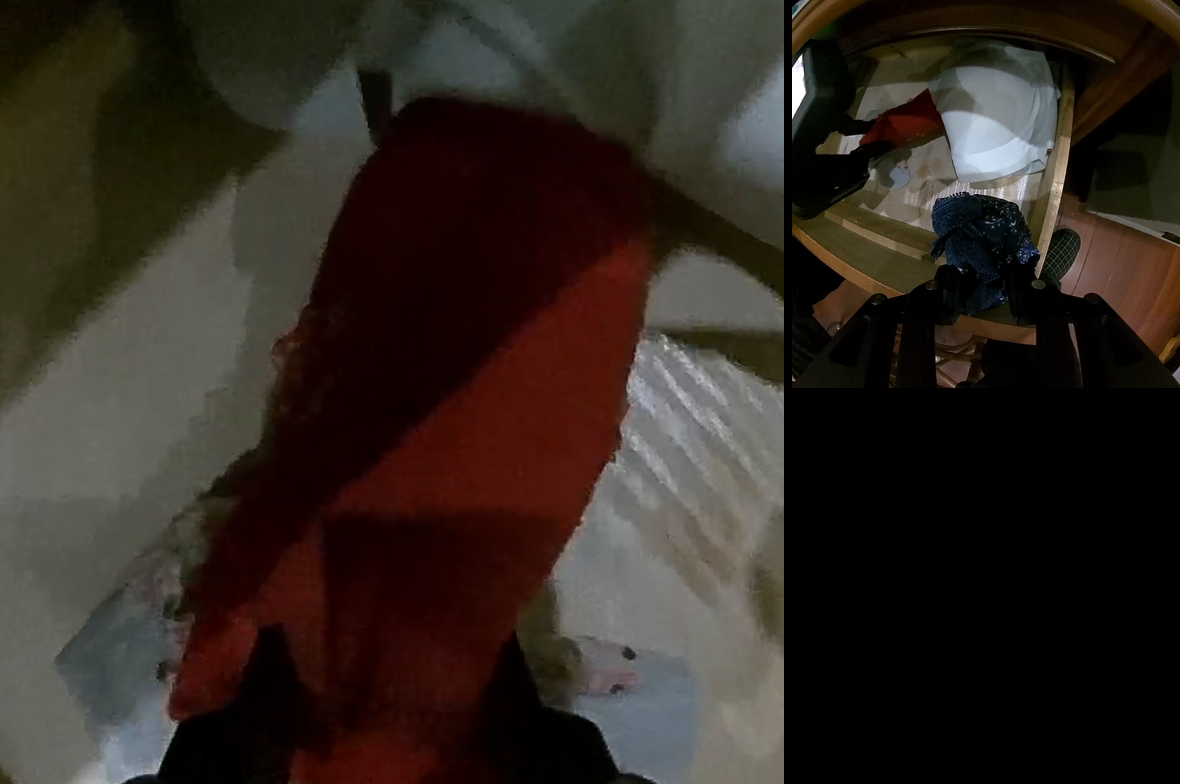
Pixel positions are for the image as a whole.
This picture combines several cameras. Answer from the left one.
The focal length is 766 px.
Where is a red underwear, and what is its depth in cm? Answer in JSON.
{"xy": [462, 434], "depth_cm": 10.4}
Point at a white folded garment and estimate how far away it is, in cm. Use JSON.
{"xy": [709, 59], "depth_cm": 9.3}
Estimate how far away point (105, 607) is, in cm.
16.1
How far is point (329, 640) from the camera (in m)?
0.106
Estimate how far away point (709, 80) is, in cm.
9.5
